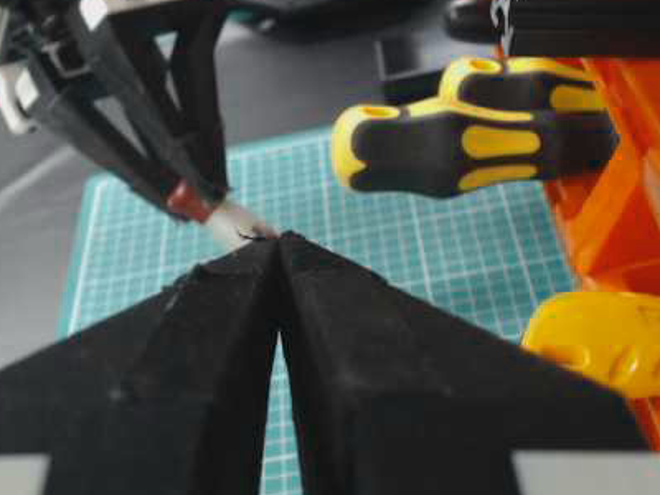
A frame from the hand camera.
Give me the depth of the spot at <220, 467>. In meters, please. Roughly is fine. 0.07 meters
Give me the depth of the held screwdriver at <208, 212>. In meters, please. Roughly is fine. 0.38 meters
Give me the depth of the spot at <621, 198>. In meters, please. Roughly is fine. 0.31 meters
Give me the depth of the spot at <47, 202>. In meters, please. Roughly is fine. 0.62 meters
Give me the depth of the spot at <235, 294>. In meters, please. Roughly is fine. 0.09 meters
Give me the depth of the spot at <622, 66>. In meters, please. Roughly is fine. 0.26 meters
Depth estimate for the spot at <416, 258>, please. In meters, please. Roughly is fine. 0.50 meters
